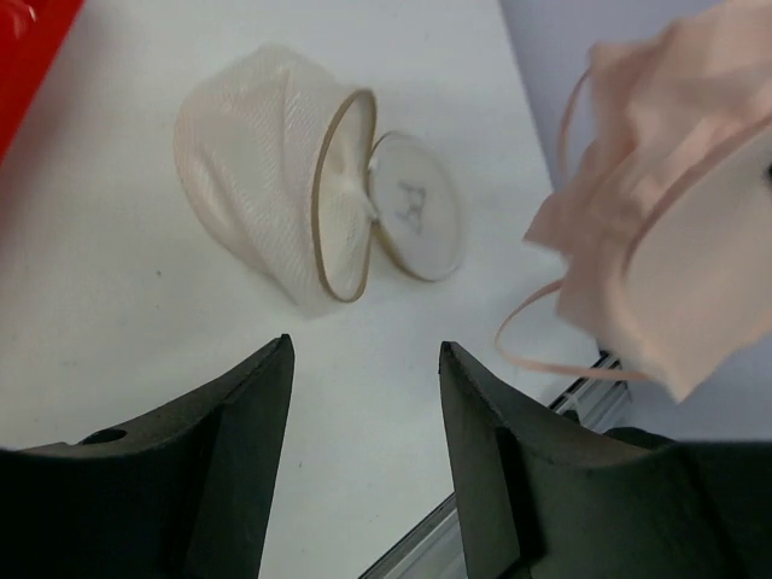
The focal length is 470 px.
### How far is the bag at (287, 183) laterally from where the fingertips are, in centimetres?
Left: 5.7 cm.

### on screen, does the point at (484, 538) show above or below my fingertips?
Below.

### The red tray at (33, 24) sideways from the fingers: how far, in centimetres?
Left: 16.8 cm.

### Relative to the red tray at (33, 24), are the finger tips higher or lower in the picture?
Lower.

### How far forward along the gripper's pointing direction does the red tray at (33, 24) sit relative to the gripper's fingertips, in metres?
Approx. 0.162 m.

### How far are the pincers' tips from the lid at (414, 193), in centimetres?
Approx. 37.9 cm.

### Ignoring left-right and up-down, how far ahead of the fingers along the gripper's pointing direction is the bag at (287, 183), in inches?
Approx. 6.3 in.

